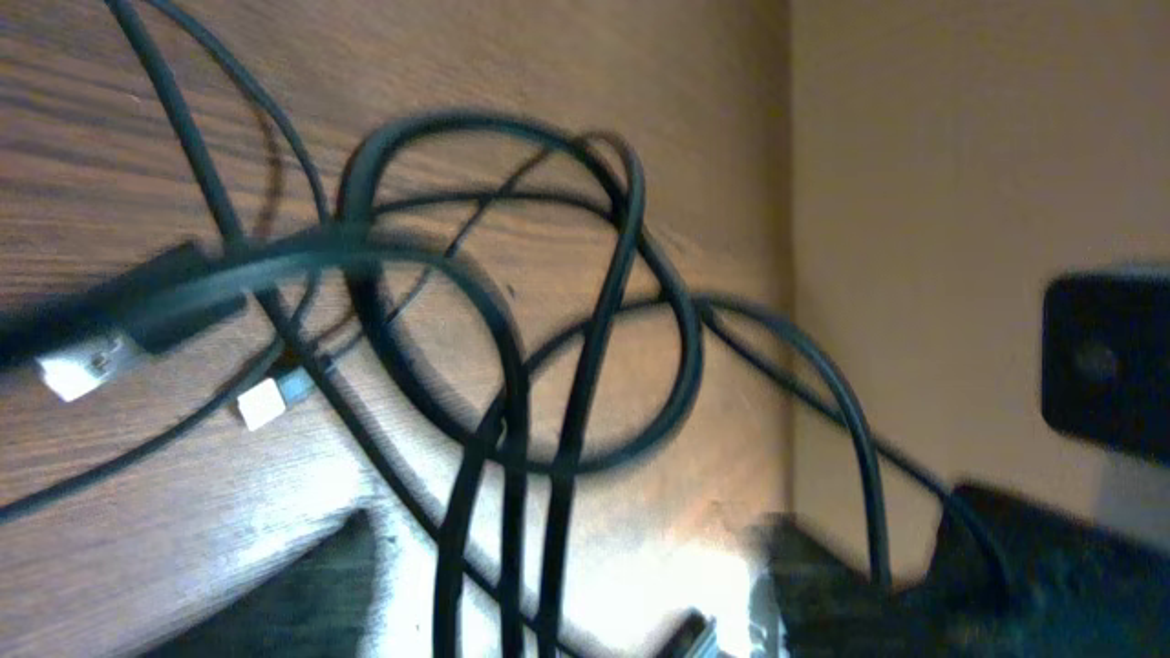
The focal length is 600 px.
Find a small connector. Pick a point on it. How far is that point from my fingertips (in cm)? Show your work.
Where the fingertips would meet: at (580, 540), depth ≈ 9.5 cm
Small connector: at (286, 386), depth ≈ 21.0 cm
Forward = object depth − fingertip depth = 21.0 − 9.5 = 11.5 cm
Right of the fingertips ≈ -10.5 cm
Down from the fingertips ≈ -1.4 cm
Straight-line distance = √(forward² + right² + down²) = √(11.5² + (-10.5)² + (-1.4)²) = 15.6 cm
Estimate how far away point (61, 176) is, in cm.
15.7
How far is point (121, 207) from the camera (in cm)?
16.9
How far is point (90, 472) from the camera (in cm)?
16.3
